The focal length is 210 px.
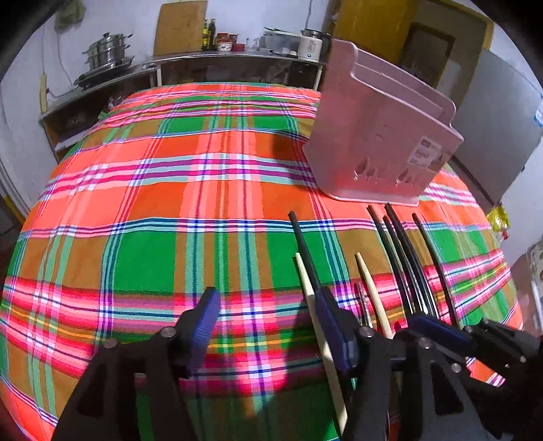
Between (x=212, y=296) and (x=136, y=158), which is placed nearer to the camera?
(x=212, y=296)

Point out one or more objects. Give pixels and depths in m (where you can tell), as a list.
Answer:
- black chopstick (300,238): 0.155 m
- plaid tablecloth (169,189): 0.158 m
- wooden board (179,26)
- pink basket (379,145): 0.144 m
- grey appliance (499,125)

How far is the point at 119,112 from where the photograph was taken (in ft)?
0.823

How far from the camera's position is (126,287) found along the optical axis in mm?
111

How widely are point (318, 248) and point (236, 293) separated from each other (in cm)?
6.9

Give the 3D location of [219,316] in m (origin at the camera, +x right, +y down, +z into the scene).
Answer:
(-0.030, 0.047, 0.116)

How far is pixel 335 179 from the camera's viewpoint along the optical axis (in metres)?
0.179

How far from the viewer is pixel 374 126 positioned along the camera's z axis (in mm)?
129

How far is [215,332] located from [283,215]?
10.0 cm

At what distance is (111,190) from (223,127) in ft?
0.486

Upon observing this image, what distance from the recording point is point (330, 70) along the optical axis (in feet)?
0.471

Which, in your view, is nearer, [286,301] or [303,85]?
[286,301]

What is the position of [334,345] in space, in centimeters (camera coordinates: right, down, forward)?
(2.8, 4.6, 7.8)

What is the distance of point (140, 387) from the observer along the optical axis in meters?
0.078

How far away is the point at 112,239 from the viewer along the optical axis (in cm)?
12.5

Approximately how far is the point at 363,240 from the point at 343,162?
6.9cm

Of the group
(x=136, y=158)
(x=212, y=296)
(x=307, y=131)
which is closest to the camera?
(x=212, y=296)

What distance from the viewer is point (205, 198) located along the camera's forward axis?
0.522 ft
